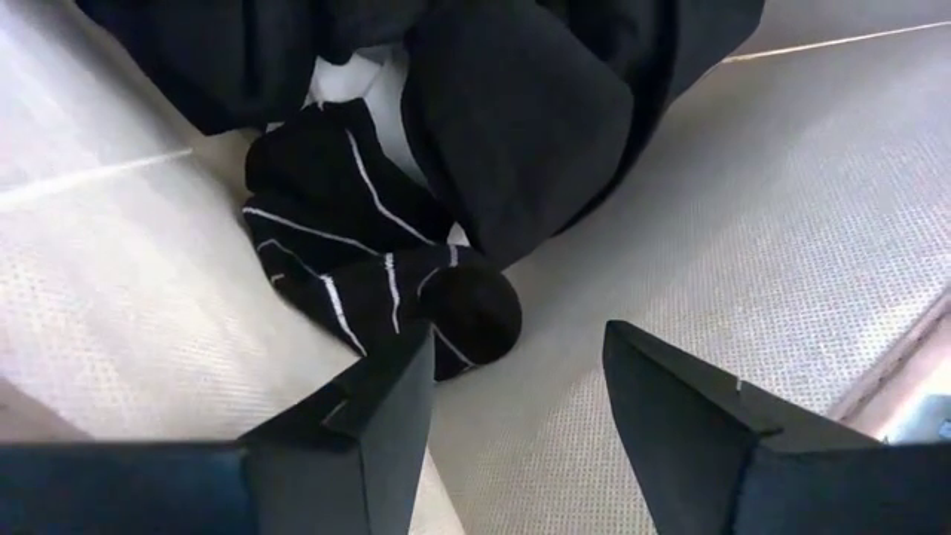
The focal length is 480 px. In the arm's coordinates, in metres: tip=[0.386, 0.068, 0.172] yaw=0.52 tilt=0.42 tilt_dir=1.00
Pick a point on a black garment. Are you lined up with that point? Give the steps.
Black garment: at (550, 104)
Going straight down, the gripper lands at: (416, 277)
Offset right in the picture ≈ 0.049 m
Offset up in the picture ≈ 0.068 m
Picture right, in the arm's axes = (cos(yaw), sin(yaw)) = (cos(0.52), sin(0.52)) = (0.868, 0.497)
Picture up, in the arm's axes = (-sin(yaw), cos(yaw)) = (-0.497, 0.868)
Move = offset right × picture right + offset up × picture up = 0.049 × (0.868, 0.497) + 0.068 × (-0.497, 0.868) = (0.009, 0.083) m
New position = tip + move = (0.386, 0.068) + (0.009, 0.083) = (0.395, 0.151) m
Distance to move = √(0.009² + 0.083²) = 0.083 m
Lined up (within 0.02 m)? 0.083 ≥ 0.02, so no
